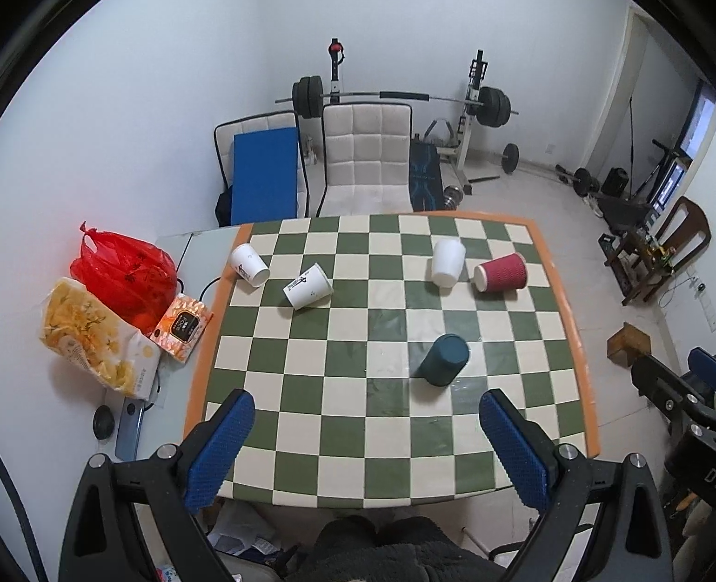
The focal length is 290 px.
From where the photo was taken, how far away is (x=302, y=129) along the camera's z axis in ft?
6.697

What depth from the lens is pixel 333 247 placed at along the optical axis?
69.7cm

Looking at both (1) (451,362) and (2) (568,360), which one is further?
(2) (568,360)

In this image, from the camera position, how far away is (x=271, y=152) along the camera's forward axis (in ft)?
3.535

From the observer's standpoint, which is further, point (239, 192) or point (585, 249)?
point (585, 249)

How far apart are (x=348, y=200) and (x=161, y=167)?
32.35 inches

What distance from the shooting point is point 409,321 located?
57.8cm

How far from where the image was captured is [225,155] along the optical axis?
3.691 ft

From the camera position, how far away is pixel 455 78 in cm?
168.8

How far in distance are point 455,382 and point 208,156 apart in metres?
1.272

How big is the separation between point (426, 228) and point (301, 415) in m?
0.548

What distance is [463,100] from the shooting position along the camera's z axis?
1.597m

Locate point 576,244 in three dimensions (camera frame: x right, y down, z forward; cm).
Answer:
(170.6, -39.8, 173.8)

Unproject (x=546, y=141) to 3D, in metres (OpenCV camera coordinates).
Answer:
(1.821, -1.495, 2.050)

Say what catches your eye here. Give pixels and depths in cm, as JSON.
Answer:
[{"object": "red plastic bag", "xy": [124, 277], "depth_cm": 47.1}, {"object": "dark teal cup", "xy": [444, 359], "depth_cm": 41.4}, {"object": "white cup", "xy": [447, 263], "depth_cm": 58.3}, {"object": "white padded chair", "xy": [366, 160], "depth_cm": 124.2}, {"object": "green-and-cream checkered table", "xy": [532, 390], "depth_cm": 47.6}, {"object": "red ribbed cup", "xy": [499, 272], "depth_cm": 56.3}]

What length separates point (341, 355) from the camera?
1.768 ft

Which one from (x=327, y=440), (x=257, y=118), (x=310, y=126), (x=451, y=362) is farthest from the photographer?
(x=310, y=126)

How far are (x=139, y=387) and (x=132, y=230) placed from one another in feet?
1.574
